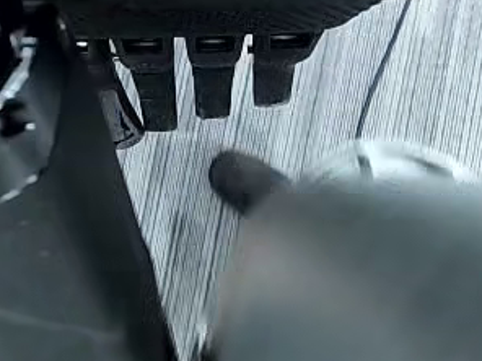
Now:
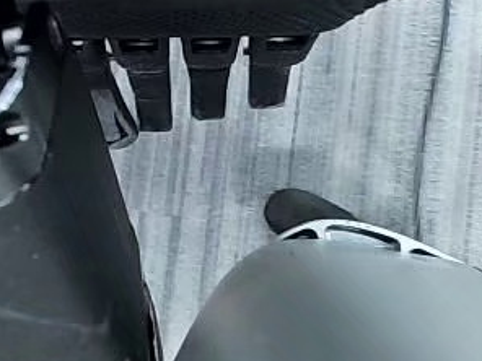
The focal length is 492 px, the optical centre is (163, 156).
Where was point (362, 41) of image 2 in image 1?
hidden
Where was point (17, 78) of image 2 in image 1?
moved
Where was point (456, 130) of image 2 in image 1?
[393, 107]
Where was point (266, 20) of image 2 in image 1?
on the gripper
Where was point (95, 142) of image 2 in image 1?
on the gripper
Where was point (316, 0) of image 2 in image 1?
on the gripper
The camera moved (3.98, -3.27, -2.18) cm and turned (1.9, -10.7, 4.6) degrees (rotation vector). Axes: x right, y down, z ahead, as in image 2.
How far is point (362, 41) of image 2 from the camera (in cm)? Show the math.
Same point in image 1: hidden, so can't triangulate
Depth ≈ 52.3 cm
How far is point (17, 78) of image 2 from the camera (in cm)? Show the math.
Same point in image 1: it moved, so can't triangulate
Depth ≈ 5.8 cm
